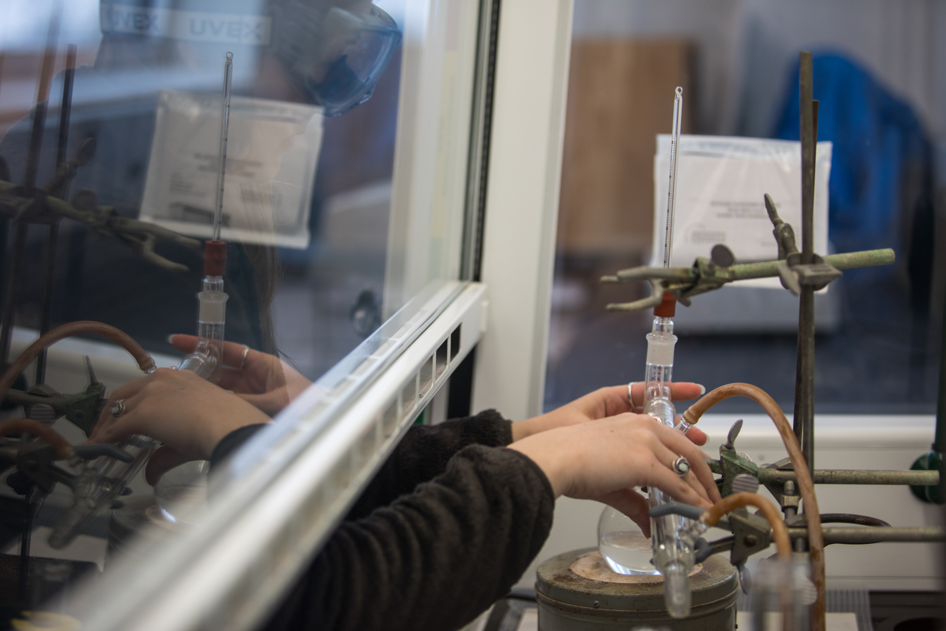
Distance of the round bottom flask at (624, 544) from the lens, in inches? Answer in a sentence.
From the lens, the round bottom flask at (624, 544) is about 35.4 inches away.

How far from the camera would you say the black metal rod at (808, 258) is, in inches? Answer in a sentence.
The camera sees the black metal rod at (808, 258) at a depth of 29.7 inches.

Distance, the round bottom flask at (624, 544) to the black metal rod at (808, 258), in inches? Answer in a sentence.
As the crow flies, the round bottom flask at (624, 544) to the black metal rod at (808, 258) is 12.1 inches.

